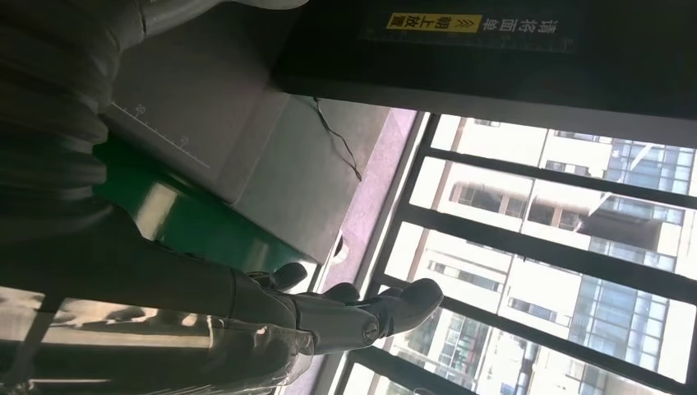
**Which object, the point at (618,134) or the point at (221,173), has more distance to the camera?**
The point at (221,173).

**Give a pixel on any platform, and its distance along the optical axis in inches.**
(246,106), 14.3 in

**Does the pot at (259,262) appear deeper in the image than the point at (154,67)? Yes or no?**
Pot not visible.

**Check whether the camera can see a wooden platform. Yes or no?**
No.

